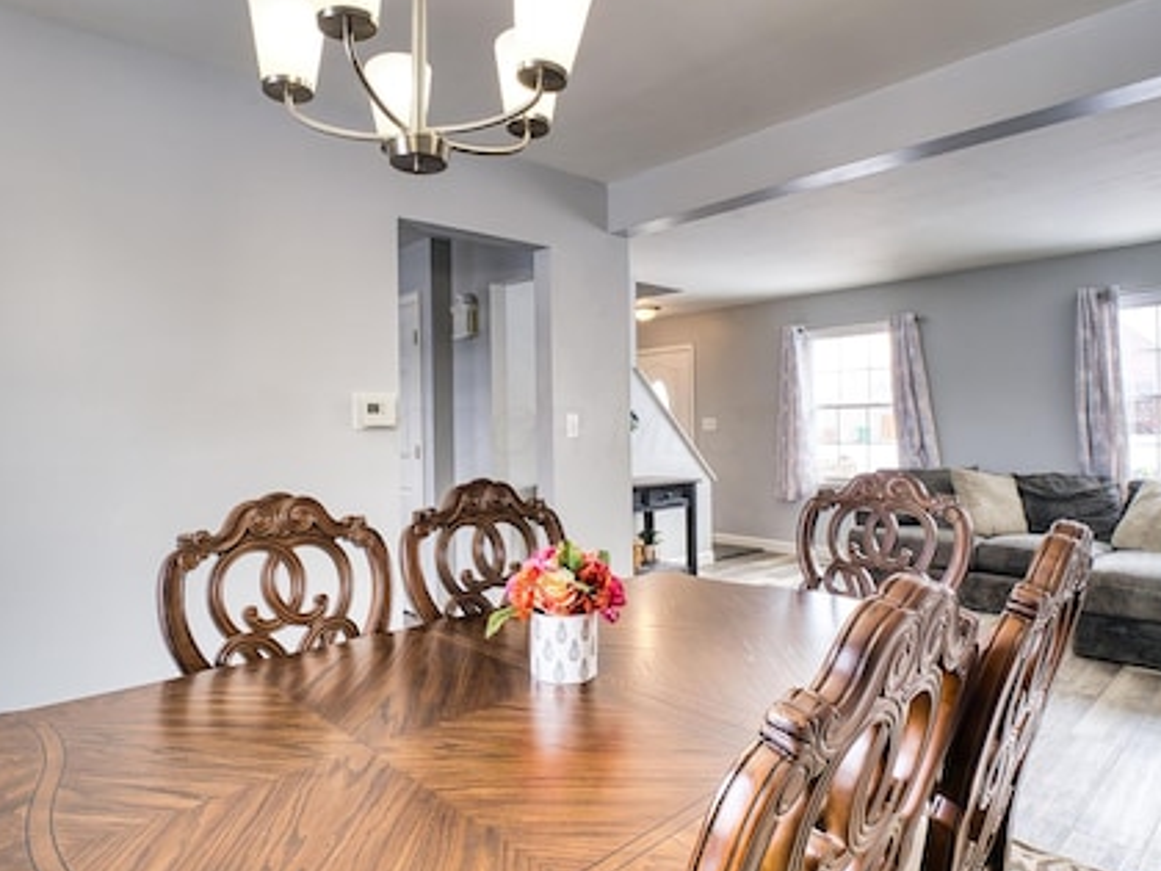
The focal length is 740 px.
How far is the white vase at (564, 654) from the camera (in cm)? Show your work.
Edge pixels: (564, 616), (564, 686)
Physical size ~ 12.3 cm
Size in the image = 686 - 616 = 70 px
Distance from the camera = focal length * physical size / size in the image = 740 * 12.3 / 70 = 130.0 cm
